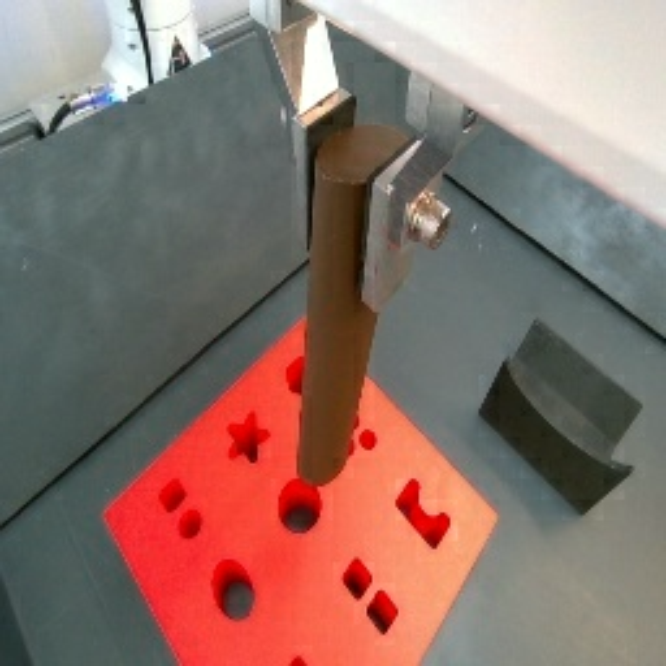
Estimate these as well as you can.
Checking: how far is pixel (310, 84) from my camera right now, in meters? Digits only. 0.130
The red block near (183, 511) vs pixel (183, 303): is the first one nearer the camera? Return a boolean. true
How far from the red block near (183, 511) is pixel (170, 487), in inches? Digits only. 0.9
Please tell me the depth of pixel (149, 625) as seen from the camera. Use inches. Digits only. 13.1
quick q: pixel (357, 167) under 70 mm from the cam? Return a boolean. false
